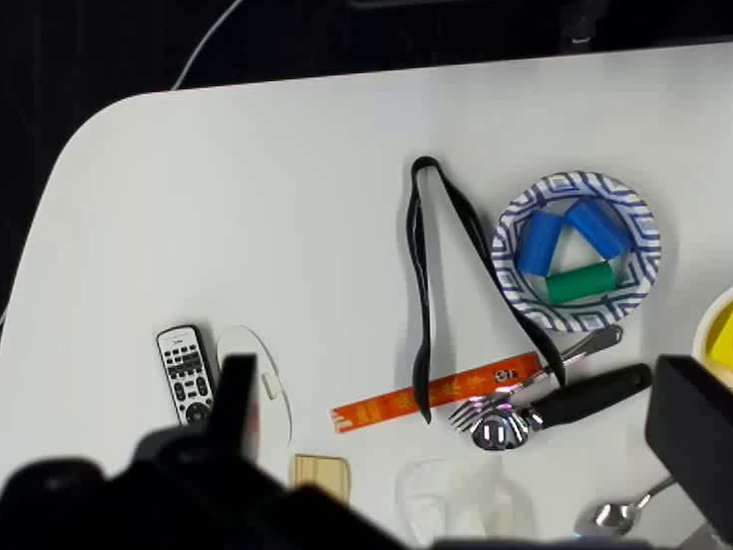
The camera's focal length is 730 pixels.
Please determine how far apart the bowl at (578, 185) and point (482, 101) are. 130 millimetres
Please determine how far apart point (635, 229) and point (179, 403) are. 502 millimetres
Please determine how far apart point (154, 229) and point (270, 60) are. 778 millimetres
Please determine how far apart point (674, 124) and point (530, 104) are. 132 millimetres
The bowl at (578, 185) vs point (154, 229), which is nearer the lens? The bowl at (578, 185)
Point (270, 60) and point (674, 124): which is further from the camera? Point (270, 60)
